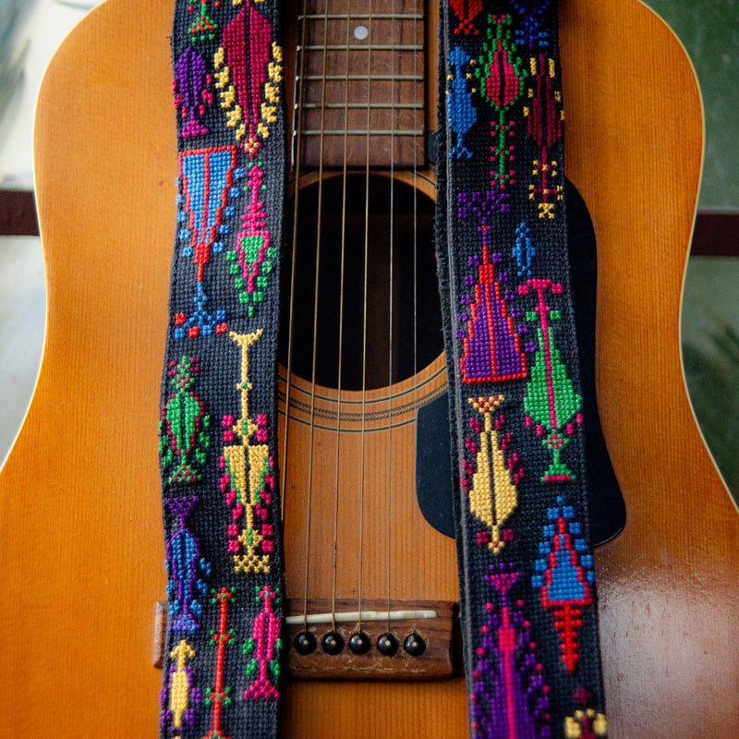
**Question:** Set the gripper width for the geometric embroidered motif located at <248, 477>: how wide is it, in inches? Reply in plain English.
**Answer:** The geometric embroidered motif located at <248, 477> is roughly 0.8 inches across.

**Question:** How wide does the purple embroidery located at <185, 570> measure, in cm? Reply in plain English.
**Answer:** The true width of the purple embroidery located at <185, 570> is 1.7 centimetres.

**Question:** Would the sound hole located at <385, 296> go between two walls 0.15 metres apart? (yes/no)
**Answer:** yes

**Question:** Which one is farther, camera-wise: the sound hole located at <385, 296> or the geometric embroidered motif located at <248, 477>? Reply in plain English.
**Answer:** In terms of distance to the camera, between the sound hole located at <385, 296> and the geometric embroidered motif located at <248, 477> the larger belongs to the sound hole.

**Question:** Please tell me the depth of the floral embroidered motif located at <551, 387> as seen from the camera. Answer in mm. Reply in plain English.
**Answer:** From the viewpoint of this photo, the floral embroidered motif located at <551, 387> is 479 millimetres away.

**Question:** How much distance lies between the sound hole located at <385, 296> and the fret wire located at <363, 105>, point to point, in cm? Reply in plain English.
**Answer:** The Euclidean distance from the sound hole located at <385, 296> to the fret wire located at <363, 105> measures 9.4 centimetres.

